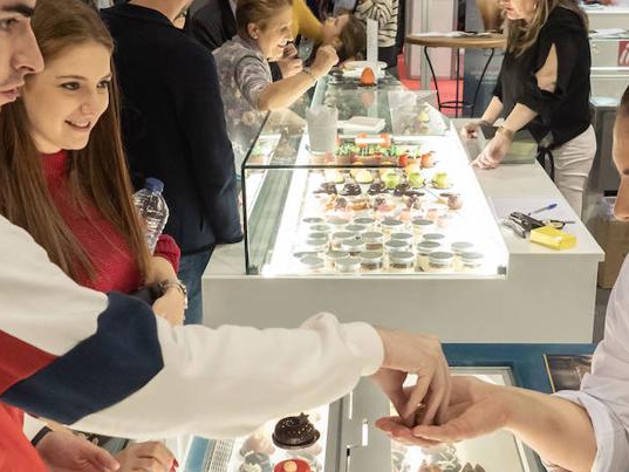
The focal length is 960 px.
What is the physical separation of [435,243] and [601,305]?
1.87 m

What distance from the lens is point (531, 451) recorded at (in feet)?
5.87

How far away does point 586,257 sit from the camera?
375cm

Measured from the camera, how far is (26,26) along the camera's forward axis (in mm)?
1243

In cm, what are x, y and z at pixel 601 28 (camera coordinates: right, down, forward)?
(296, -212, 995)

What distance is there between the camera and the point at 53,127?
214 cm

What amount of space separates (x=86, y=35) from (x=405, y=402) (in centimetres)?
115

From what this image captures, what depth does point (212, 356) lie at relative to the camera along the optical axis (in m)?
1.11

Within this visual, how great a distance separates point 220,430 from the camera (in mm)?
1147

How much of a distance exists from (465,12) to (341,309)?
959 cm

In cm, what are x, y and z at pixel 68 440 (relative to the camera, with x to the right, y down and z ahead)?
(-43, 36, 168)

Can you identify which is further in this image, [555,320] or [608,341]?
[555,320]

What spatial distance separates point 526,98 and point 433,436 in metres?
3.57

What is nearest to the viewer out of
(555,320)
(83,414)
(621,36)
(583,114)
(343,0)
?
(83,414)

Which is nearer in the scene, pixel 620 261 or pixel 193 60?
pixel 193 60

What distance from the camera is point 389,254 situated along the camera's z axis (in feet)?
12.9

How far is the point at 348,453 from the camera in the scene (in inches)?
67.0

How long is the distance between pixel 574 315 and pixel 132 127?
1.86 m

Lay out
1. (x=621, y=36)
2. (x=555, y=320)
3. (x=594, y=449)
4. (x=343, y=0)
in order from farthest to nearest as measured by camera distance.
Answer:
1. (x=343, y=0)
2. (x=621, y=36)
3. (x=555, y=320)
4. (x=594, y=449)

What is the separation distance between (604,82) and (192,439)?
234 inches

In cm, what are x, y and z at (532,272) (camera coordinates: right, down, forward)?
(86, 14, 376)

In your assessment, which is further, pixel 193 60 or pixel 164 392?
pixel 193 60

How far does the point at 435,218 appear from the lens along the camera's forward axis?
430 centimetres
